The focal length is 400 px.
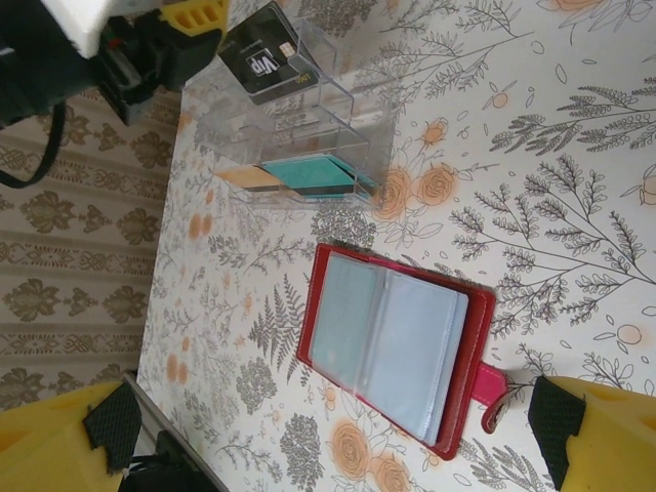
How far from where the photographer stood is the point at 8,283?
603 millimetres

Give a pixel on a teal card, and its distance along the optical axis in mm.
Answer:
(308, 174), 320 mm

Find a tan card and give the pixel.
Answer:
[244,177]

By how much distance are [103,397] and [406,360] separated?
20.7 cm

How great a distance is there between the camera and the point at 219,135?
1.762 feet

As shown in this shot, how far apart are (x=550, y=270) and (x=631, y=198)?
1.95 inches

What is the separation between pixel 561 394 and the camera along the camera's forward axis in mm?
82

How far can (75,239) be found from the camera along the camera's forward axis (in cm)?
65.7

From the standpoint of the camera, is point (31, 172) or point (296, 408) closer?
point (296, 408)

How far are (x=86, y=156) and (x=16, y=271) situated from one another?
20.9 centimetres

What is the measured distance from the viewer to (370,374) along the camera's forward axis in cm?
28.0

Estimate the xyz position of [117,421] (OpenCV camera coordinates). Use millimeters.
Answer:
(-46, 38, 85)

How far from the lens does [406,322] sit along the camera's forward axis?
26.4cm

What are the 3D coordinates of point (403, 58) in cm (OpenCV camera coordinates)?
(5.6, -14.6, 31.1)

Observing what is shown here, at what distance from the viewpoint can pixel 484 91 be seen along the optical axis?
254 mm

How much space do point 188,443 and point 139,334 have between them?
30.3cm

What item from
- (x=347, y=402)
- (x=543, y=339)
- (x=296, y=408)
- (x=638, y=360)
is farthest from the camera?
(x=296, y=408)

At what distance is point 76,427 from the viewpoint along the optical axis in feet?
0.235

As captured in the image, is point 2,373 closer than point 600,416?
No
